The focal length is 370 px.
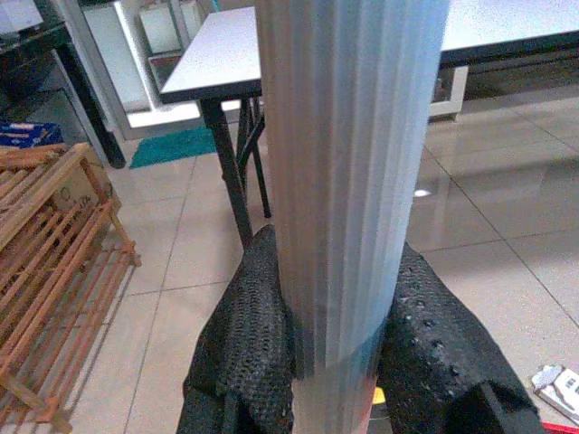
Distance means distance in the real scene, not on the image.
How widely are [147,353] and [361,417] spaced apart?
3.395 feet

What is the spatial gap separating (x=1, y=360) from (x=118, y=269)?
0.485 meters

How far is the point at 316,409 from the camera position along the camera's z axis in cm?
8.5

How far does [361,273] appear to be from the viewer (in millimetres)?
57

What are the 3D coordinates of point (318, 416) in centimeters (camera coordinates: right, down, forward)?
(0.6, 4.8, 8.8)

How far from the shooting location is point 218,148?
613 mm

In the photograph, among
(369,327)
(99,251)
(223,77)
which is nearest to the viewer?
(369,327)

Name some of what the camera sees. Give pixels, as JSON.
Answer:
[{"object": "ribbed handle", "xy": [348, 180]}]

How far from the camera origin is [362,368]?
0.073 metres

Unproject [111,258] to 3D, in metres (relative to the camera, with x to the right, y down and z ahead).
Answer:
(-0.621, 0.142, 1.258)

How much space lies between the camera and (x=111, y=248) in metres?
1.219

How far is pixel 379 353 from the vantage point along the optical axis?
0.241 feet

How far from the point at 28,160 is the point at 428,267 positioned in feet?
3.717

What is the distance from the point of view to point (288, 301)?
0.219ft

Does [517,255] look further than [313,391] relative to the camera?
Yes

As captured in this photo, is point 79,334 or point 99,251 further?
point 99,251

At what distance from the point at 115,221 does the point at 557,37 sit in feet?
3.740

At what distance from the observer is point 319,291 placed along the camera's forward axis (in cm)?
6.0
